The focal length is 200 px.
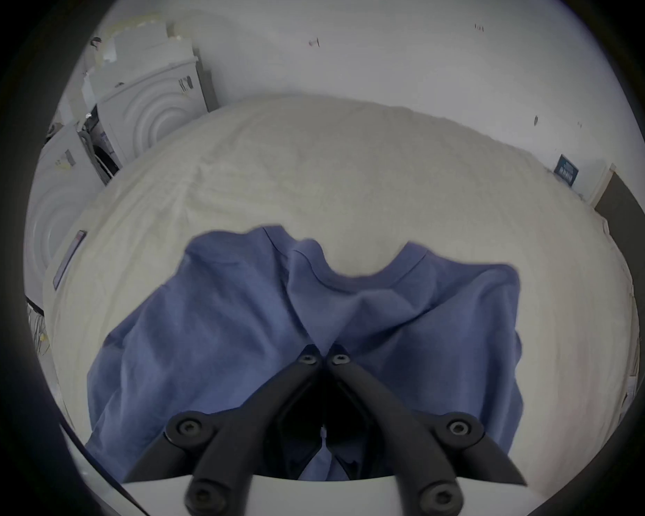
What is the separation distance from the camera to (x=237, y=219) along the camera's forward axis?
0.201 metres

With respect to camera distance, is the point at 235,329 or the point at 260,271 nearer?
the point at 235,329

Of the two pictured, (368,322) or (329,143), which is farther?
(329,143)

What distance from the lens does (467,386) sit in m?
0.094

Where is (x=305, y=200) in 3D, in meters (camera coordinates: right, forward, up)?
(-0.019, 0.212, 0.064)

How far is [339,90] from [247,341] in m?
0.945

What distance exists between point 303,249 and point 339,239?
0.039 meters

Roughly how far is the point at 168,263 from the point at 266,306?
0.135m

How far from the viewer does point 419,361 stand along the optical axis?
11.0cm

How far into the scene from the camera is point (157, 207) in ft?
0.758

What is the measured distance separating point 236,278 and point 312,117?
0.447m

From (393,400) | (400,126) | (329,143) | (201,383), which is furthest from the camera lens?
(400,126)

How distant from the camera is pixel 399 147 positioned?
0.964 ft

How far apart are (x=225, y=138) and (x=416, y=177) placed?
39.9 cm

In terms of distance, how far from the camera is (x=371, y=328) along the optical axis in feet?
0.410

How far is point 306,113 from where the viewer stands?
0.428m

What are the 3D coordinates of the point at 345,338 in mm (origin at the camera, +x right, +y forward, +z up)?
(15, 121, -53)

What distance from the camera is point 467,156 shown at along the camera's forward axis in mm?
304

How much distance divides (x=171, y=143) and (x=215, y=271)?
1.925 ft

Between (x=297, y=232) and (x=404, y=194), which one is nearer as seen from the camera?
(x=297, y=232)

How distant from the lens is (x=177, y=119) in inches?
23.98

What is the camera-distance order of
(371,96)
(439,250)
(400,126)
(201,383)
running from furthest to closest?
(371,96) > (400,126) > (439,250) > (201,383)

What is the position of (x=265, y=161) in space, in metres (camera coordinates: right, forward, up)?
(-0.086, 0.267, 0.145)
